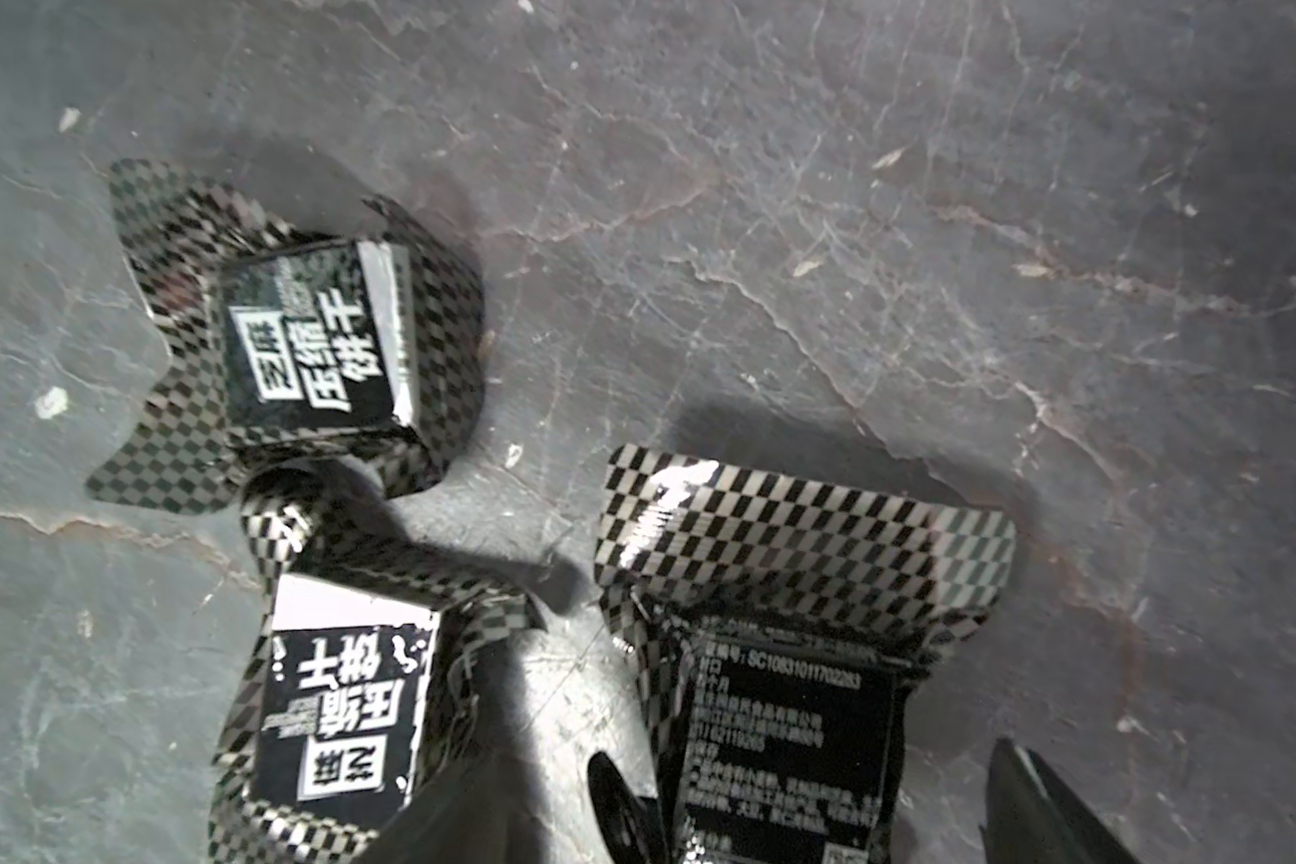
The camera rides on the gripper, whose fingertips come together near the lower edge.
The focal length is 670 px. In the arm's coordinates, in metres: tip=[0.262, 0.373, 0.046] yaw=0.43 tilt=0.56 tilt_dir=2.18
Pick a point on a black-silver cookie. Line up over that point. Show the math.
Black-silver cookie: pixel (774, 684)
Going straight down, the gripper lands at: (746, 772)
Gap right in the image ≈ 0.005 m
Gap up in the image ≈ 0.013 m
Image right, in the arm's axes = (cos(yaw), sin(yaw)) = (cos(0.43), sin(0.43)) = (0.909, 0.417)
Image up, in the arm's axes = (-sin(yaw), cos(yaw)) = (-0.417, 0.909)
Move = gap right · image right + gap up · image up = 0.005 · (0.909, 0.417) + 0.013 · (-0.417, 0.909) = (-0.001, 0.014) m
Goal = tip + move = (0.262, 0.373) + (-0.001, 0.014) = (0.261, 0.387) m
Distance to move = √((-0.001)² + 0.014²) = 0.014 m
Already lined up (within 0.02 m)? 0.014 < 0.02, so yes
